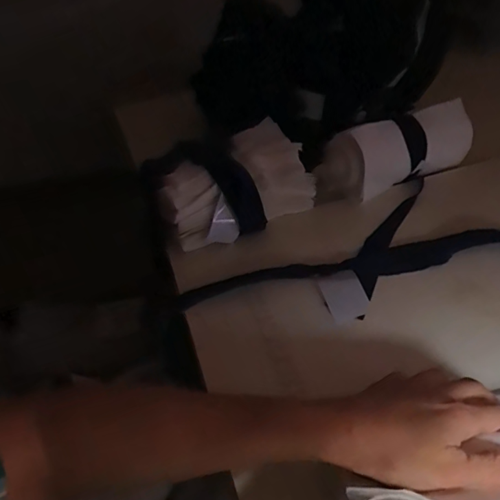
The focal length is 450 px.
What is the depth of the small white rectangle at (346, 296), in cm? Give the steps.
Opposite edges: (334, 273), (355, 319)
Actual span: about 5.3 cm
Span in the image = sqrt((355 - 334)^2 + (319 - 273)^2) = 51 px
Distance = focal length * actual span / span in the image = 450 * 5.3 / 51 = 46.8 cm
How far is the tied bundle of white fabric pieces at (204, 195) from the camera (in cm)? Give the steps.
Opposite edges: (164, 208), (300, 148)
Actual span: about 18.9 cm
Span in the image = sqrt((300 - 164)^2 + (208 - 148)^2) = 149 px
Distance = focal length * actual span / span in the image = 450 * 18.9 / 149 = 57.1 cm
